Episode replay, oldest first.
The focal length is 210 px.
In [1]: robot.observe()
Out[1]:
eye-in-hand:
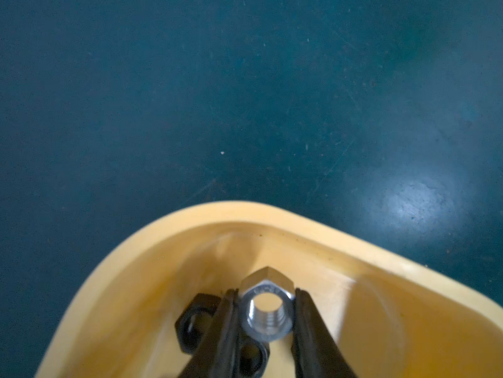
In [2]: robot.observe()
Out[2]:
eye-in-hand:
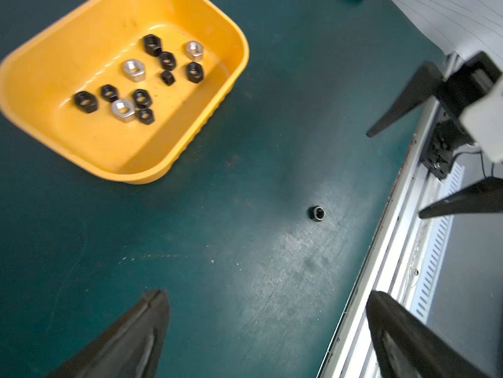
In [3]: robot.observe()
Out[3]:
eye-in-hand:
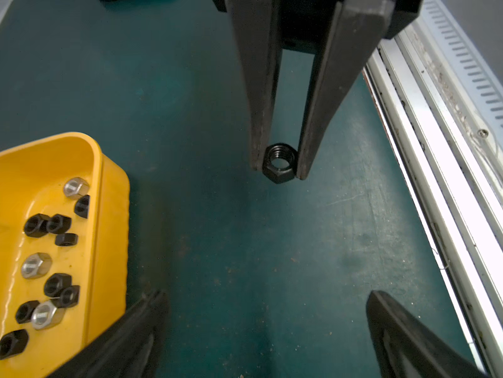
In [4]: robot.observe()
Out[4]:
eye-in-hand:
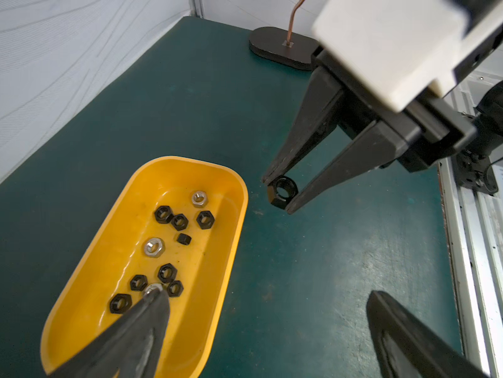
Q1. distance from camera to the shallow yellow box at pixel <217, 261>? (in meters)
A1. 0.31 m

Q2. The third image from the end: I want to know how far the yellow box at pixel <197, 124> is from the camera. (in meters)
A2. 0.24 m

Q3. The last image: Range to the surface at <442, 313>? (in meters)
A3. 0.27 m

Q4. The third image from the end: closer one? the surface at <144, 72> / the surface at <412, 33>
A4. the surface at <144, 72>

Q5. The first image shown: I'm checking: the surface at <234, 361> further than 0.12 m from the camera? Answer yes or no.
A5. no

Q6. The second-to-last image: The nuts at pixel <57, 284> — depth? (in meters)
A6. 0.25 m

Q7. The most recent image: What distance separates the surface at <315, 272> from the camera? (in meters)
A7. 0.30 m

